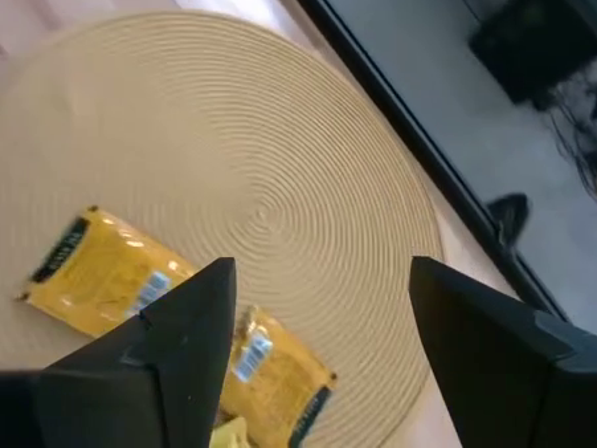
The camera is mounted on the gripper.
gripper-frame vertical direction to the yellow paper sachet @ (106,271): down
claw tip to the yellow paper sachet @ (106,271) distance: 176 millimetres
